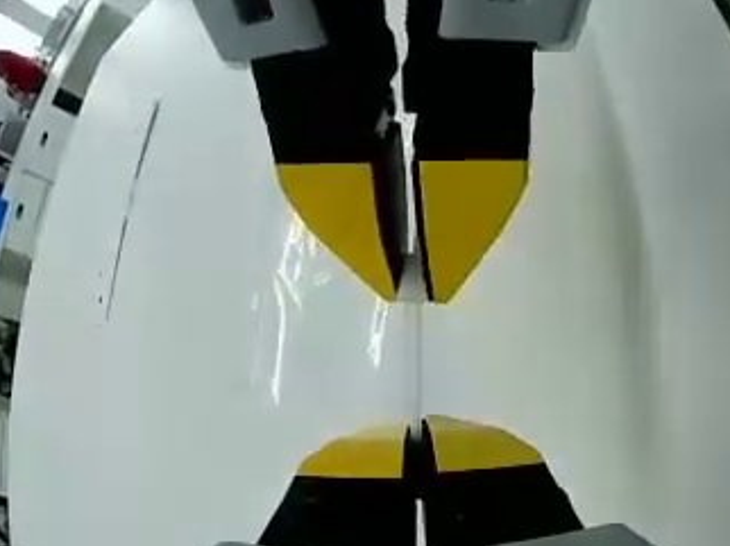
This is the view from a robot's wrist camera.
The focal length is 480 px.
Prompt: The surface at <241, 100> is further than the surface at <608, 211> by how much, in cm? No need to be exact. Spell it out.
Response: Twenty-three centimetres.

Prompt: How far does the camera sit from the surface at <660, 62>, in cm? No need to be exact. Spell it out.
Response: Seventeen centimetres.

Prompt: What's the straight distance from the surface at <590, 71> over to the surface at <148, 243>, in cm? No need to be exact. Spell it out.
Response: Forty-two centimetres.

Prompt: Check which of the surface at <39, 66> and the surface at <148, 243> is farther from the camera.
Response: The surface at <39, 66>.

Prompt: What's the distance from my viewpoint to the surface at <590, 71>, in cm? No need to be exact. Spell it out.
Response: Nineteen centimetres.

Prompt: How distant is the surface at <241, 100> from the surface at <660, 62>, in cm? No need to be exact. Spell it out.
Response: Thirty-five centimetres.

